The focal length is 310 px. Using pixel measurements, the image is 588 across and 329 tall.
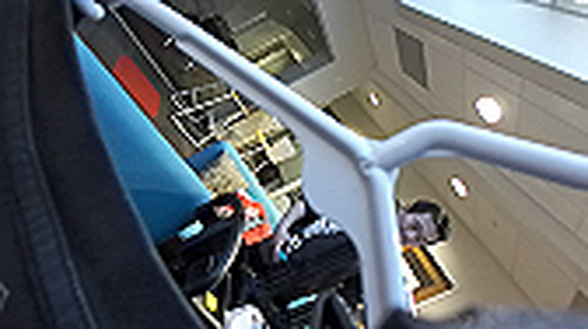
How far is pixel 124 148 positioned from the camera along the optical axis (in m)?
1.052

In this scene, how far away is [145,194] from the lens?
112.5 cm

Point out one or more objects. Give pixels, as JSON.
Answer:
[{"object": "garment", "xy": [54, 176]}, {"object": "white hanger", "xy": [351, 166]}]

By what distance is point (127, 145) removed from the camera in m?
1.058
